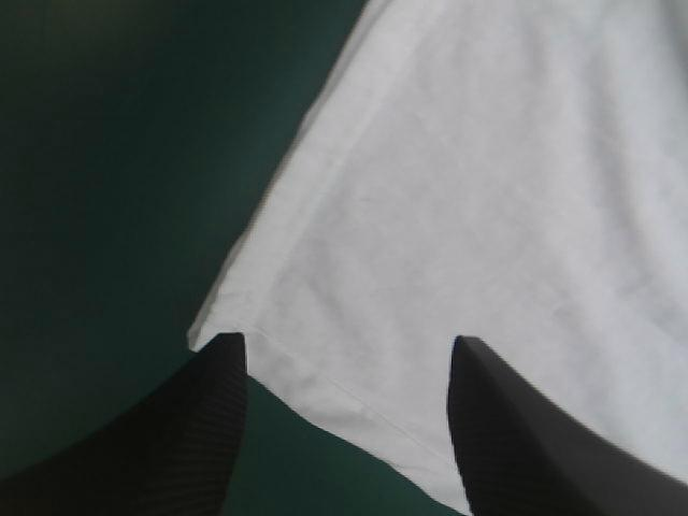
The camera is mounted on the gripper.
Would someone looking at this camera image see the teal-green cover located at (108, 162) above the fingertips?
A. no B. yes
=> B.
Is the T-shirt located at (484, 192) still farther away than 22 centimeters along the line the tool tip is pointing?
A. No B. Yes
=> A.
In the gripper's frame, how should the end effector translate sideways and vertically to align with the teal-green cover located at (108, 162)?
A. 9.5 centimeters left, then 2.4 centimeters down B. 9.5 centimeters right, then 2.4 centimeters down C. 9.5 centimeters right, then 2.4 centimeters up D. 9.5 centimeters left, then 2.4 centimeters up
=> D.
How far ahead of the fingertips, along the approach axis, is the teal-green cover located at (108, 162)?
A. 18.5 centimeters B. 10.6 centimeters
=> B.
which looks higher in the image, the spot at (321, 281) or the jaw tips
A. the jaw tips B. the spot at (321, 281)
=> B.
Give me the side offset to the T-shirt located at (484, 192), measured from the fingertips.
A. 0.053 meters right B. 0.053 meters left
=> A.
